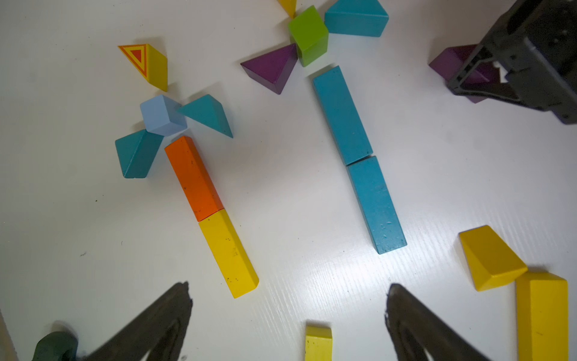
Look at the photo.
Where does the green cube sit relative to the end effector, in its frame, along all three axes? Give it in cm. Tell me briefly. 1.9 centimeters to the right, 11.7 centimeters up and 16.4 centimeters forward in the hand's frame.
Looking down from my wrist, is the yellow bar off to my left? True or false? true
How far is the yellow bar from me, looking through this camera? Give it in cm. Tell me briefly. Somewhere near 22.4 centimeters.
